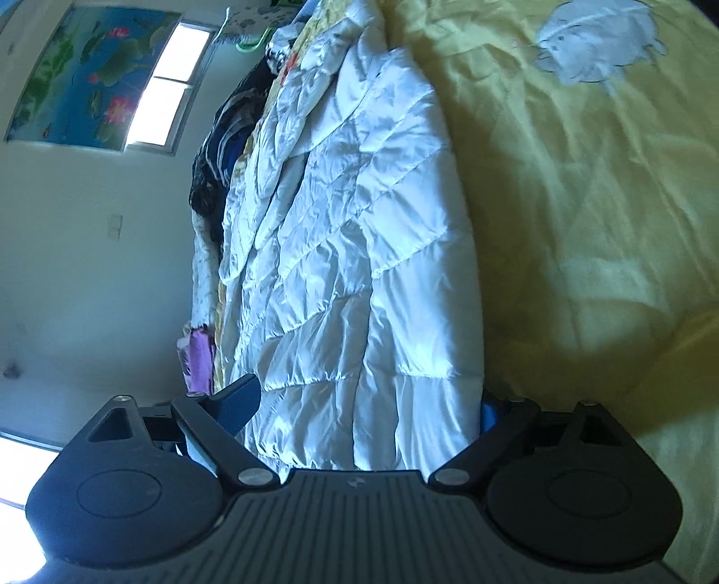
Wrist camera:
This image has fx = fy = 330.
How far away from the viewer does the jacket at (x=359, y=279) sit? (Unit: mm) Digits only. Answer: 215
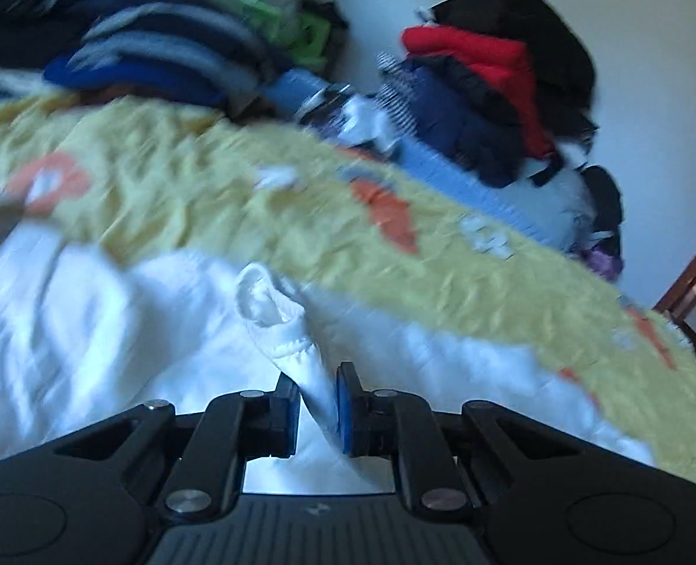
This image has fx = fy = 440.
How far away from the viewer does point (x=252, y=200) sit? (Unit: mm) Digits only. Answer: 408
